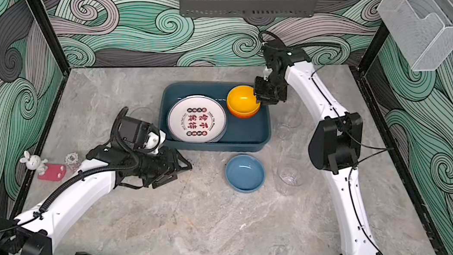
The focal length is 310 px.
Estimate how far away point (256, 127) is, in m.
1.04
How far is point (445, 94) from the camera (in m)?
0.88
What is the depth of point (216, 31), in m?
1.16
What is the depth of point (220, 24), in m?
1.13
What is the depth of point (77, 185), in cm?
52.3
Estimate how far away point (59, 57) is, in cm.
122.2
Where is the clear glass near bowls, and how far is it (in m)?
(291, 175), 0.931 m
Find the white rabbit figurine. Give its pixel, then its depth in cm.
(32, 161), 89.0 cm
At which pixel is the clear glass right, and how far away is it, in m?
(287, 120), 1.066 m
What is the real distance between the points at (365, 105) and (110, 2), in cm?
98.3
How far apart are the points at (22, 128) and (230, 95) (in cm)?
67.9
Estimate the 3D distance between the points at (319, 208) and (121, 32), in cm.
88.8
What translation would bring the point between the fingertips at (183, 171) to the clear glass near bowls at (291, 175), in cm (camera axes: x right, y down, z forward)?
31.5, 3.9, 10.6
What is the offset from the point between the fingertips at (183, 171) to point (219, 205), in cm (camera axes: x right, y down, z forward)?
10.0, 11.2, 6.7
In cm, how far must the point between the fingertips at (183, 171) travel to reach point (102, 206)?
26.9
